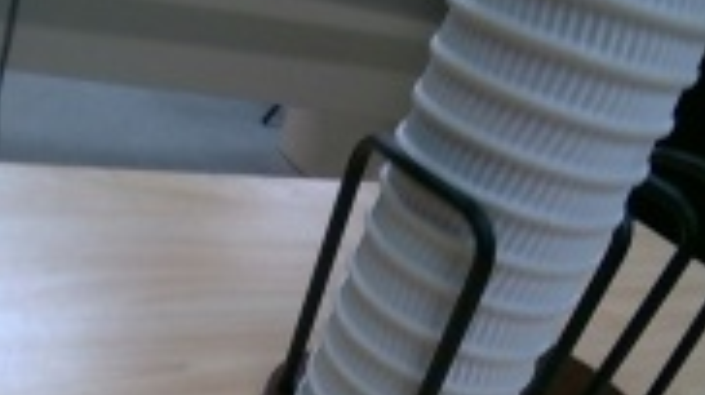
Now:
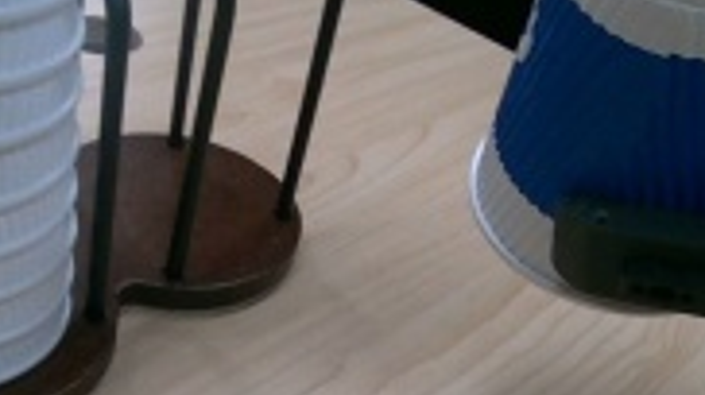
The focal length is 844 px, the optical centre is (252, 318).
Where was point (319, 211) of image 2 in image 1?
out of view
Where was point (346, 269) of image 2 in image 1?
out of view
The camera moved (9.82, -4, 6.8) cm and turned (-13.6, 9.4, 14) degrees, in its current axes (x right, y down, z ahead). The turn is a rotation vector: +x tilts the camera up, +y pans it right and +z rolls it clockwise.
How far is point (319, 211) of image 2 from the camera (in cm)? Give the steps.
Same point in image 1: out of view, so can't triangulate
Depth ~ 38.3 cm
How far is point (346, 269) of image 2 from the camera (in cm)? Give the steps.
Same point in image 1: out of view, so can't triangulate
Depth ~ 35.4 cm
